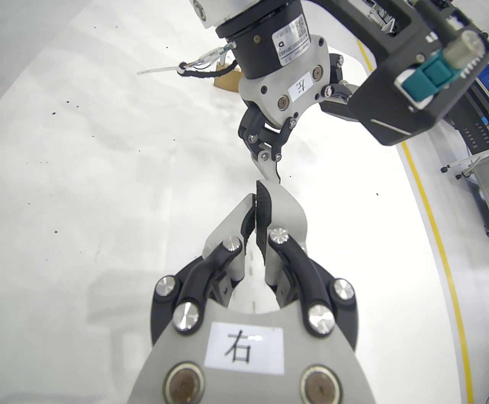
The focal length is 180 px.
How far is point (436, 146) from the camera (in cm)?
214.1
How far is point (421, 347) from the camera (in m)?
0.196
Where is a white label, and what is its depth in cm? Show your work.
Location: (235, 347)
Edges: (207, 344), (283, 352)
Apparent size = √((283 − 207)² + (352 − 344)²) = 76 px
Real size ≈ 2.2 cm
Depth = focal length × real size ÷ apparent size = 180 × 2.2 ÷ 76 = 5.2 cm
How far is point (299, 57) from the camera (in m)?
0.128
